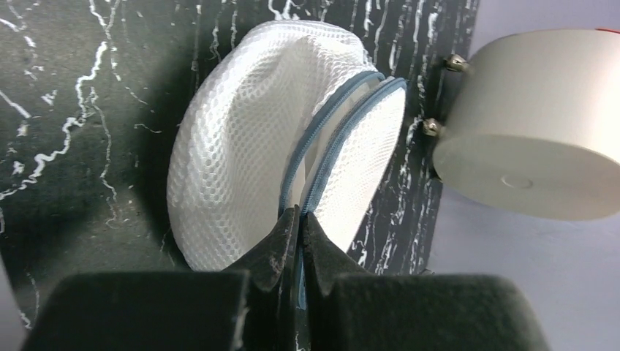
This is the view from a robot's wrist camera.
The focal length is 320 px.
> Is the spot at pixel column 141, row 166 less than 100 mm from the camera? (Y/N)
N
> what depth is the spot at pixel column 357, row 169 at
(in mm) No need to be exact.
175
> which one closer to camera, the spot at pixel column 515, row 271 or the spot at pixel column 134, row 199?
spot at pixel column 134, row 199
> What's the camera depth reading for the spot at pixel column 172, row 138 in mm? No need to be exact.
166
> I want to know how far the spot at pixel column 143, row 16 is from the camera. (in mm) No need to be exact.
143
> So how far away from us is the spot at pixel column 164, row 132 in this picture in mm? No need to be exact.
161
